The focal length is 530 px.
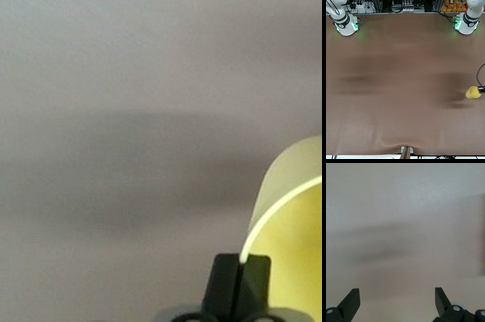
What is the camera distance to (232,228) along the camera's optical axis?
1.024ft

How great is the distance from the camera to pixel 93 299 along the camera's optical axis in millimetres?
336

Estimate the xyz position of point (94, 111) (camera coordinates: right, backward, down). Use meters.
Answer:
(-0.035, -0.304, -0.028)

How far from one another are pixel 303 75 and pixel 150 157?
0.097 m

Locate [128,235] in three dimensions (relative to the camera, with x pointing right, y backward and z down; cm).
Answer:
(-1.7, -32.2, 4.2)

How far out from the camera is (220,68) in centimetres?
28.8

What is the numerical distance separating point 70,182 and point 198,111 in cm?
8.3

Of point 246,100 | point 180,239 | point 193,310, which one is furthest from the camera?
point 180,239

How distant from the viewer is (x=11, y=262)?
1.102ft

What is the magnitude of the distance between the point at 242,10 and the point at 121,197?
4.95 inches

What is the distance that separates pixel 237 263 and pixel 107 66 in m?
0.170

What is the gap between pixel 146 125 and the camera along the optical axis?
302mm

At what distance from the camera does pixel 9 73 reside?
305mm

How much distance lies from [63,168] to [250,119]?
108mm

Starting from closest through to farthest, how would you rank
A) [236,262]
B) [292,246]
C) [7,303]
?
1. [236,262]
2. [292,246]
3. [7,303]

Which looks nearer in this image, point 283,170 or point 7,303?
point 283,170

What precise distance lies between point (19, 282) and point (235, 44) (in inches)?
7.34

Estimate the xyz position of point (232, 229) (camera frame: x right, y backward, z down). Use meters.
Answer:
(0.042, -0.312, 0.040)

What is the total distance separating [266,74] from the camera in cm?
28.5

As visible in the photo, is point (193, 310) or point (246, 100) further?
point (246, 100)

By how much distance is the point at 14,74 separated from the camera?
12.00 inches

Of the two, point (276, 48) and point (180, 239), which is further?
point (180, 239)

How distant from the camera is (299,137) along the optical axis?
0.292 metres
